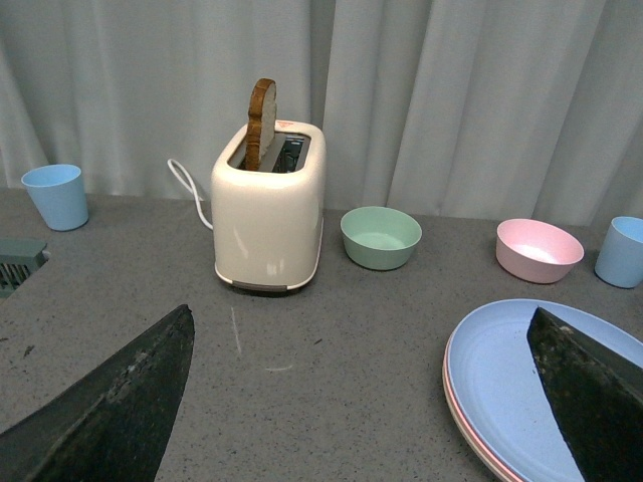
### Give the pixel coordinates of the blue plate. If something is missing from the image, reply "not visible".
[502, 382]

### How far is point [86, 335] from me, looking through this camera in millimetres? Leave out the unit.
446

